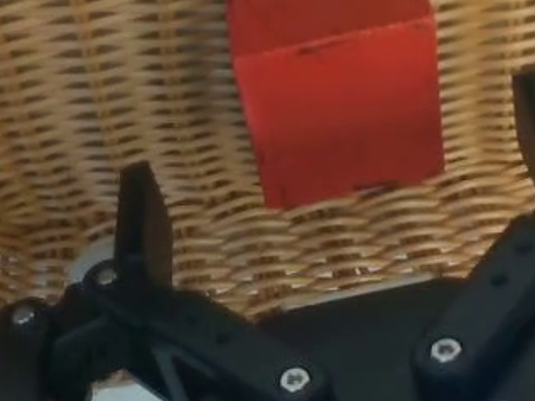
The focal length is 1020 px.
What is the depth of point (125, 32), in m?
0.300
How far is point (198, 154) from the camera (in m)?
0.334
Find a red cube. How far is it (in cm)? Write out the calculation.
Location: (331, 19)
Endpoints: (239, 85), (436, 45)
Span in pixels = √((436 - 239)² + (85 - 45)²) = 201 px
Actual span ≈ 4.8 cm
Depth = focal length × actual span / span in pixels = 1020 × 4.8 / 201 = 24.4 cm
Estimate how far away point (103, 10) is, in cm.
29.6
